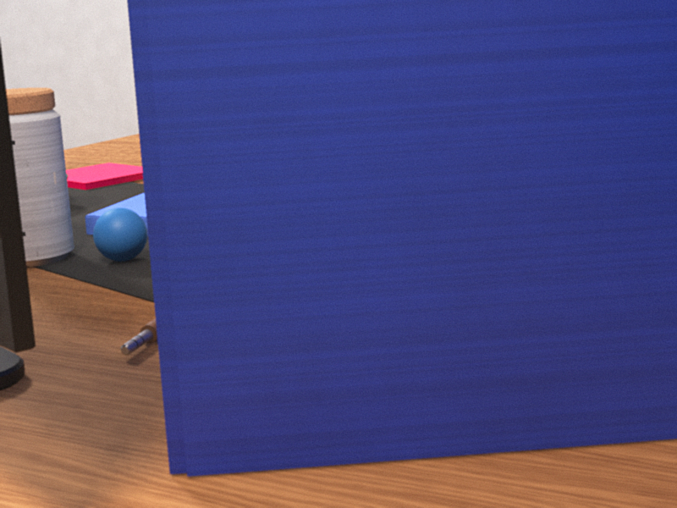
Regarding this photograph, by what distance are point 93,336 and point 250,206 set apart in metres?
0.27

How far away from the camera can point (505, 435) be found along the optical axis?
0.49 metres

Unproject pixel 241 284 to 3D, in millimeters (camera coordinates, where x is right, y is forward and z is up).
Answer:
(-39, 469, -12)

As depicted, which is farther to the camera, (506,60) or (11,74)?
(11,74)

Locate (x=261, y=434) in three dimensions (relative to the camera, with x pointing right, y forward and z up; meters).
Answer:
(-0.031, 0.483, -0.074)

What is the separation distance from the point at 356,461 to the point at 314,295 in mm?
73

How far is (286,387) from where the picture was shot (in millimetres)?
479

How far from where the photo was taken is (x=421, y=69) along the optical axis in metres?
0.46

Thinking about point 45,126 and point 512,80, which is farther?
point 45,126

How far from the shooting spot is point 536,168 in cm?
46.7

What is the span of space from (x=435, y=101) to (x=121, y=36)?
433.2 centimetres

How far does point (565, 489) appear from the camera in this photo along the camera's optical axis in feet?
1.50

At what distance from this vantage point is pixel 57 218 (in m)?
0.88

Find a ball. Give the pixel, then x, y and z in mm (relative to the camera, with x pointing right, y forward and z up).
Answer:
(120,234), at (-158, 855, 14)

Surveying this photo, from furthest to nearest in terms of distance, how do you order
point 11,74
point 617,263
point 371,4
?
point 11,74 → point 617,263 → point 371,4

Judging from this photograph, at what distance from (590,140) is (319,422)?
15.8cm

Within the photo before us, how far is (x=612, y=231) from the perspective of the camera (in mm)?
475

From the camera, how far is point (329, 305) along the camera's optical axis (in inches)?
18.62
